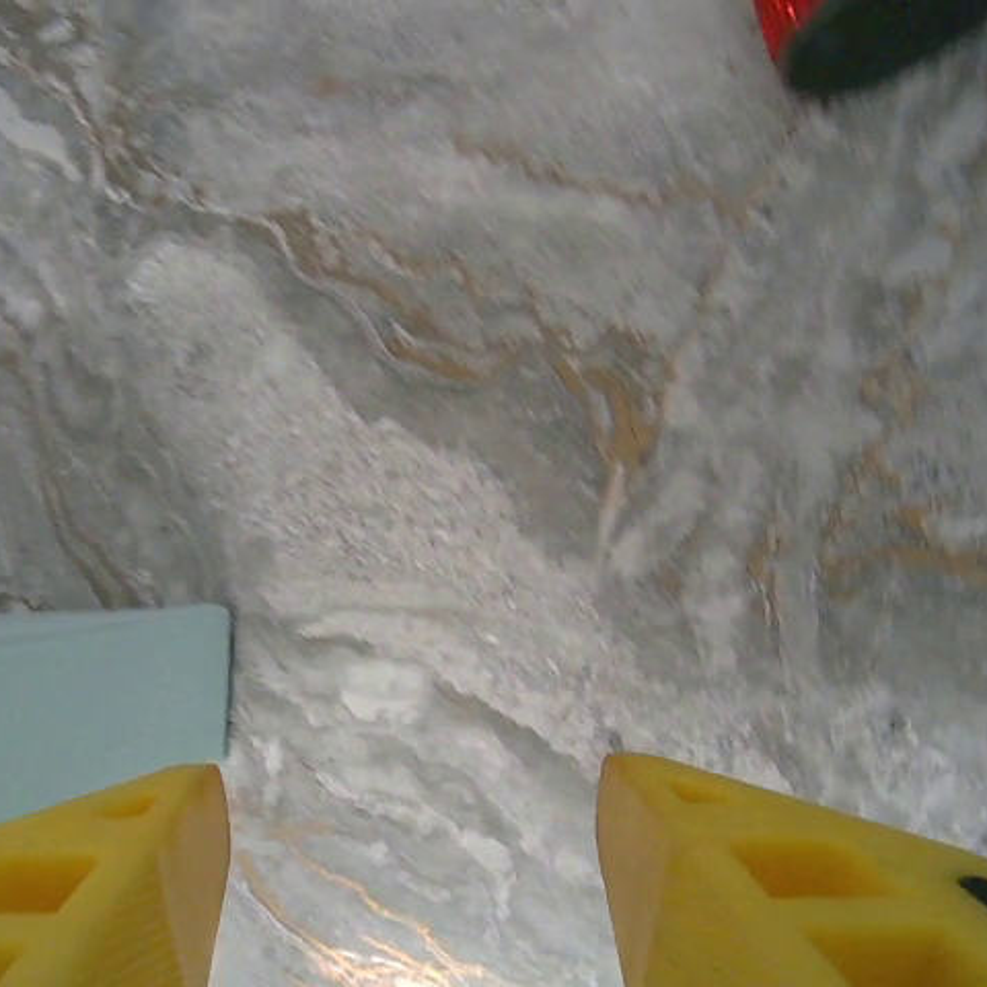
How far away from the fingertips is the box near x=11, y=700?
Options: 19.2 centimeters | 9.7 centimeters
Answer: 9.7 centimeters
